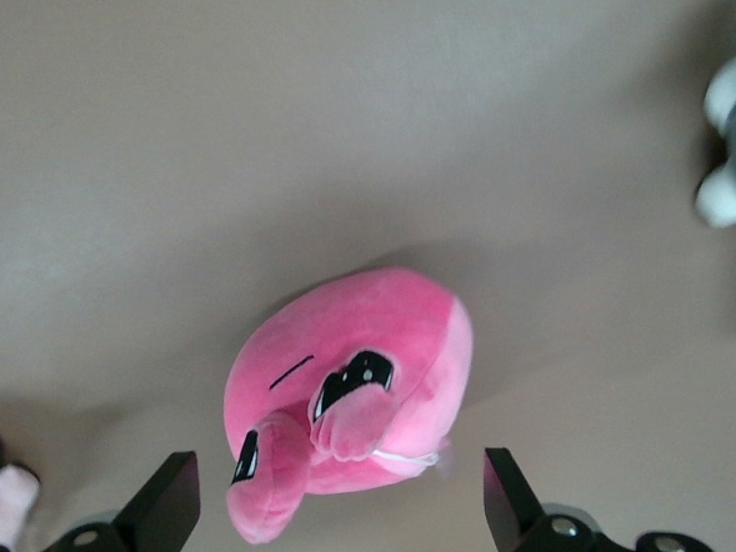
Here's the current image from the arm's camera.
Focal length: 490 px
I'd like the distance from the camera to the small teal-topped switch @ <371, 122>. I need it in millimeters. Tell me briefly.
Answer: The camera can't see the small teal-topped switch from here.
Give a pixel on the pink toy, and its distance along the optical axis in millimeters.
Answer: <345, 392>, 224 millimetres
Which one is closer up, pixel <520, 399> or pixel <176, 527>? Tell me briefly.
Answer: The nearer to the camera, of pixel <520, 399> and pixel <176, 527>, is pixel <176, 527>.
